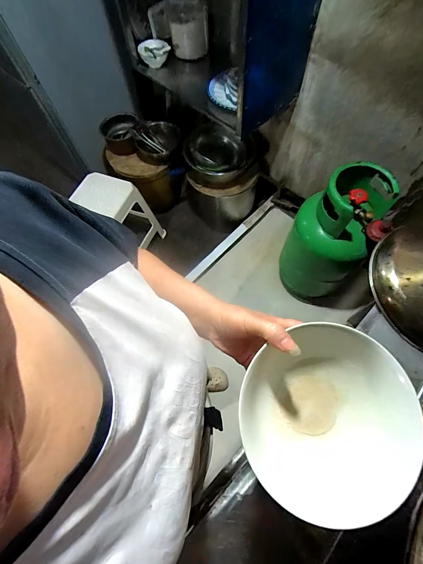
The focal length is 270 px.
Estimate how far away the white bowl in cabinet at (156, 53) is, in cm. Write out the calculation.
Edges: (137, 49), (170, 49)
Real size: about 14.3 cm
Apparent size = 170 - 137 = 33 px
Distance = focal length * real size / apparent size = 270 * 14.3 / 33 = 117.0 cm
